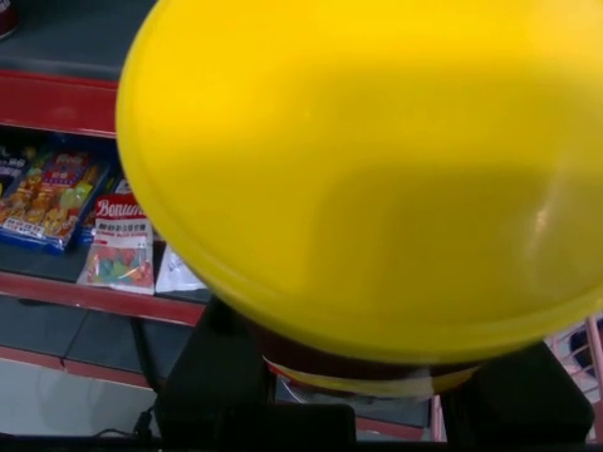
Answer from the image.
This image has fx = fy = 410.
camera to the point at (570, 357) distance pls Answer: 47.9 cm or so.
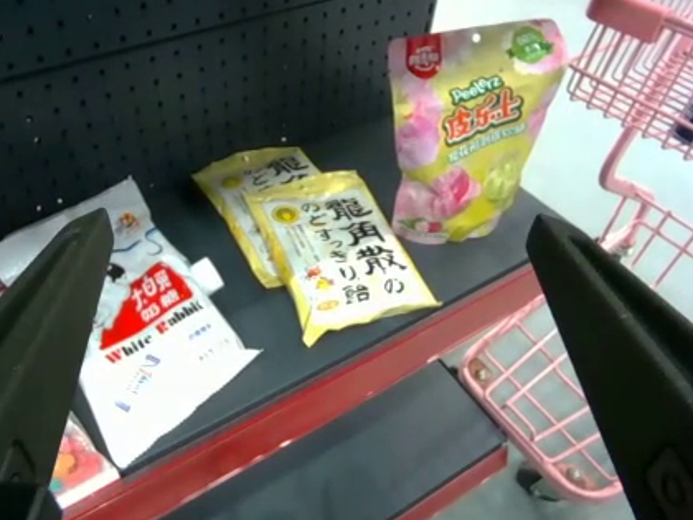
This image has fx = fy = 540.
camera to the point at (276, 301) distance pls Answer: 49.9 cm or so.
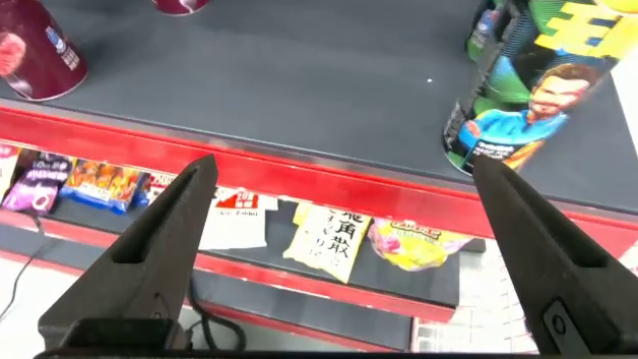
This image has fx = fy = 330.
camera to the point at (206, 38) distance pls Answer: 35.4 cm or so.
